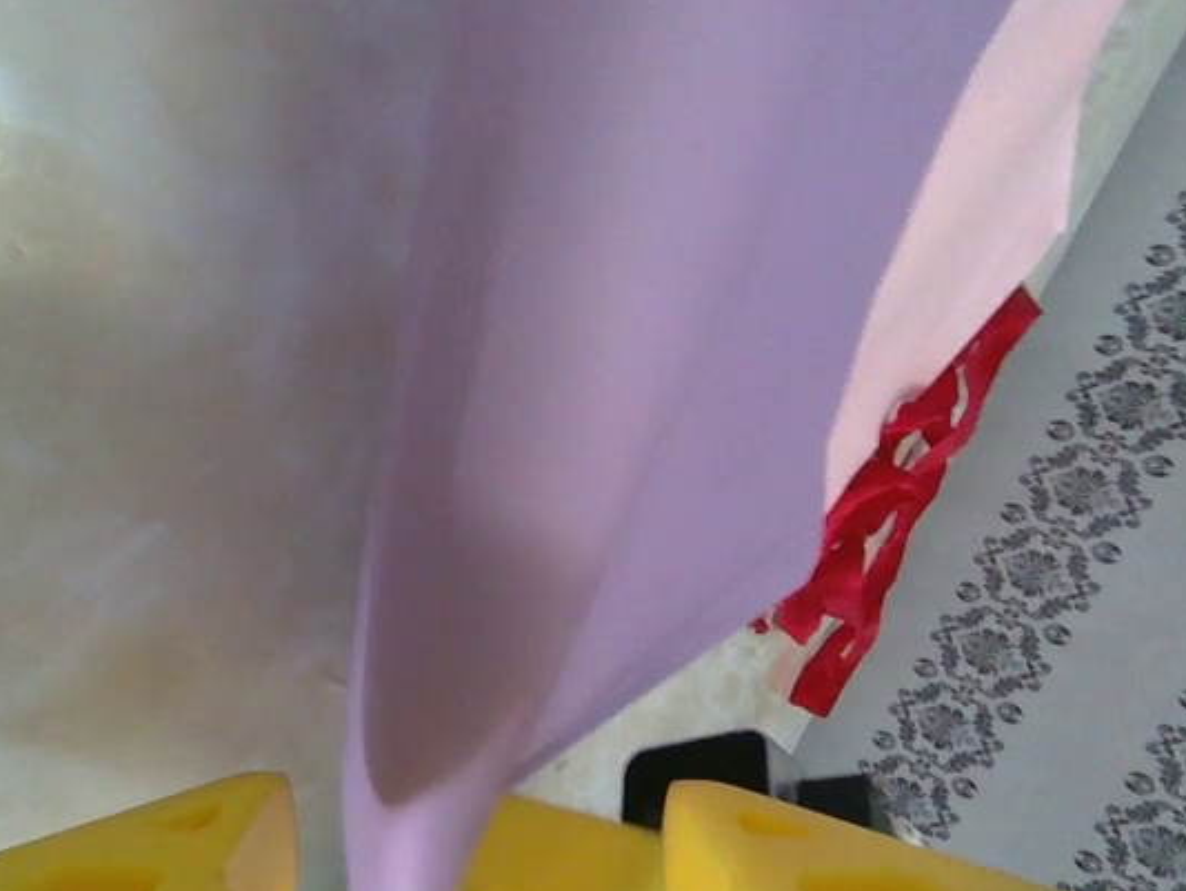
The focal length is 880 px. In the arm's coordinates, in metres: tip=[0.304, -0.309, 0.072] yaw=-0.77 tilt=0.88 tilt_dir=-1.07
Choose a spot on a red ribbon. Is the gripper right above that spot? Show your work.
Red ribbon: at (896, 487)
Spot straight below the gripper: (182, 580)
Error right in the image: about 0.319 m
Error up in the image: about -0.156 m, after correcting for the viewing angle (in raw pixels, the point is above the landing spot)
Image right, in the arm's axes = (cos(yaw), sin(yaw)) = (cos(-0.77), sin(-0.77)) = (0.718, -0.696)
Image up, in the arm's axes = (-sin(yaw), cos(yaw)) = (0.696, 0.718)
Move = error right * image right + error up * image up = 0.319 * (0.718, -0.696) + (-0.156) * (0.696, 0.718) = (0.120, -0.334) m
Goal = tip + move = (0.304, -0.309) + (0.120, -0.334) = (0.424, -0.643) m
Distance to move = sqrt(0.120^2 + (-0.334)^2) = 0.355 m
Lined up (within 0.02 m)? 0.355 >= 0.02, so no
